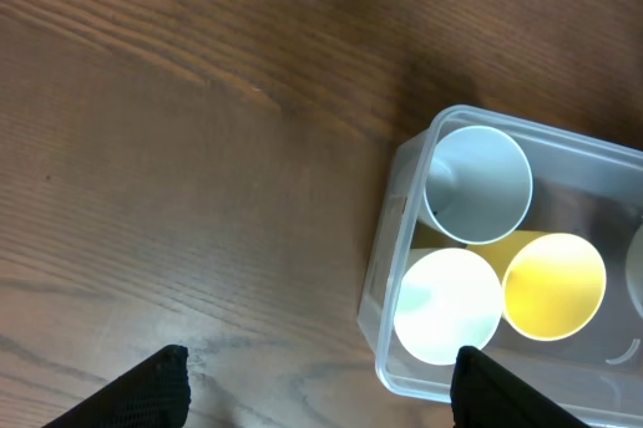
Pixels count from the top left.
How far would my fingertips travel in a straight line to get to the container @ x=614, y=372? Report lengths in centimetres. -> 43.2 centimetres.
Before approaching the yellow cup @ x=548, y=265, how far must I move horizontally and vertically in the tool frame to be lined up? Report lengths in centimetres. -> 16.5 centimetres right and 8.0 centimetres down.
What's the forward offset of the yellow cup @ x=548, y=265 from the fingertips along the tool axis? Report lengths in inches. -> 6.8 inches.
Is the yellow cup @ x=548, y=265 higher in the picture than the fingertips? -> Yes.
